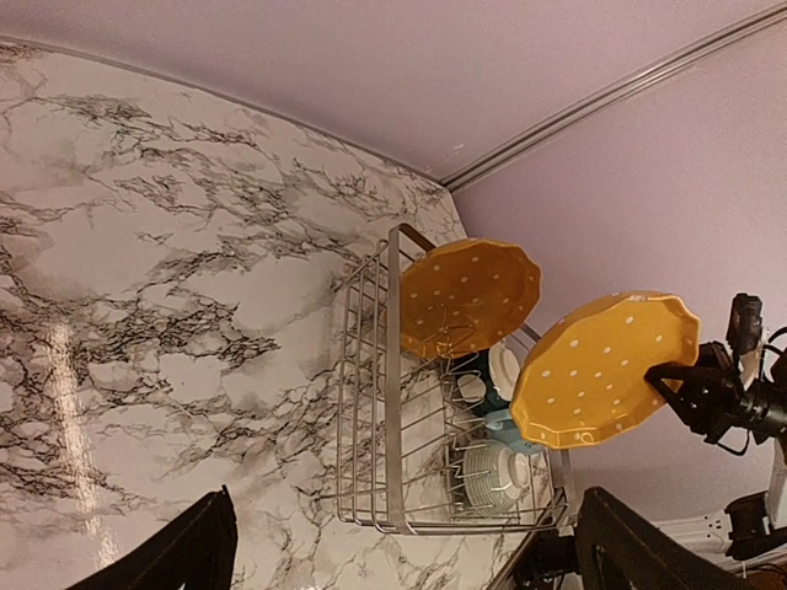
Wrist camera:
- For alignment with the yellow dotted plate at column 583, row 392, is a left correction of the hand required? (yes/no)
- no
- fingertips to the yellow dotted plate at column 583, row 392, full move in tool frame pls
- right by 6.5in / down by 5.3in / forward by 8.8in
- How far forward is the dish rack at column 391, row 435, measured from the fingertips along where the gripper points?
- 6.7in
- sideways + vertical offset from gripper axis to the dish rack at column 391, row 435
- left by 0.3in / down by 5.1in
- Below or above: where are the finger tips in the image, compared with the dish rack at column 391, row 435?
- below
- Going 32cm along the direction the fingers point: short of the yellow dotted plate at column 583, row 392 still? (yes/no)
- no
